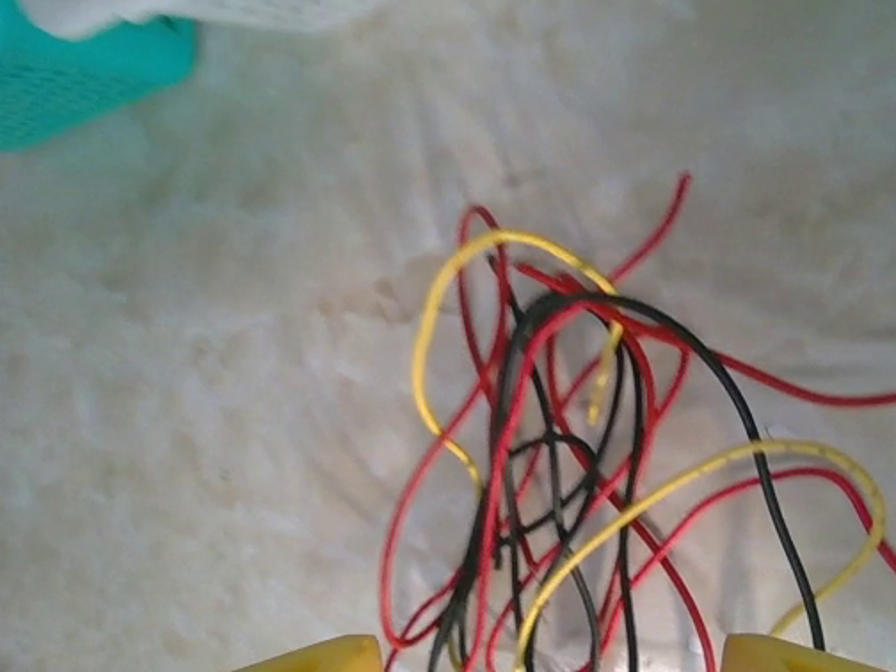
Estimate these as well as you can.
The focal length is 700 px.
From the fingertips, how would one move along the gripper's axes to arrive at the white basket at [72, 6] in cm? 15.5 cm to the left / 9.2 cm up / 19.2 cm forward
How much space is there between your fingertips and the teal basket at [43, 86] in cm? 37.6 cm
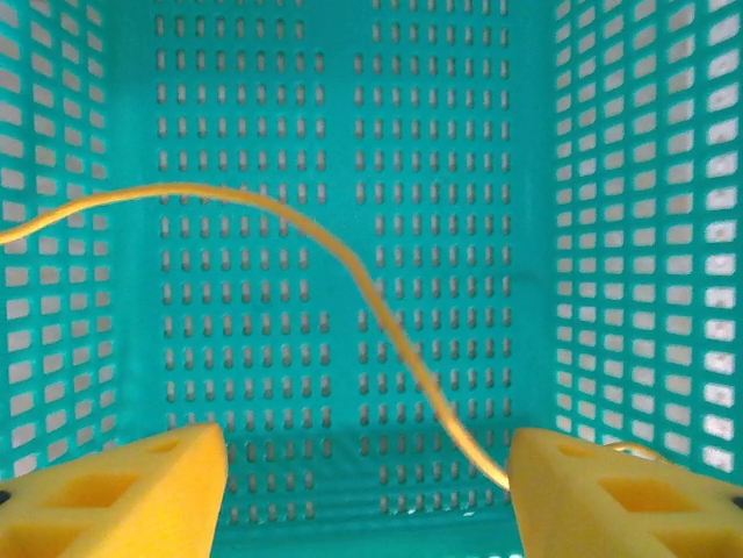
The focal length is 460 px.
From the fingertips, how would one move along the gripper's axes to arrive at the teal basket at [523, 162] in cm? 7.5 cm to the right / 2.7 cm up / 15.6 cm forward
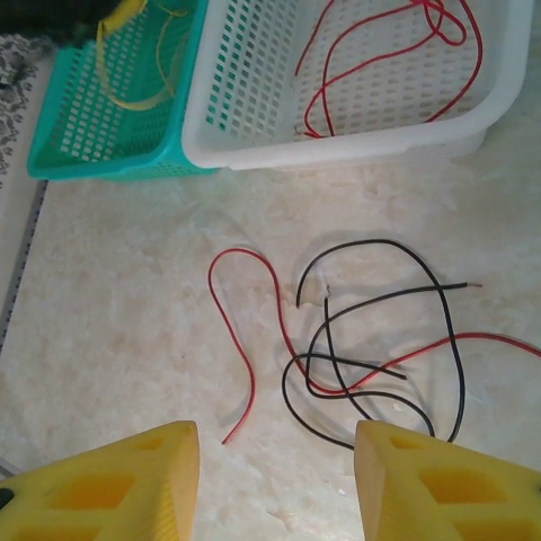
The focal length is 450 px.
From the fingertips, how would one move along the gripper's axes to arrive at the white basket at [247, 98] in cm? 2.5 cm to the left / 4.0 cm up / 38.9 cm forward
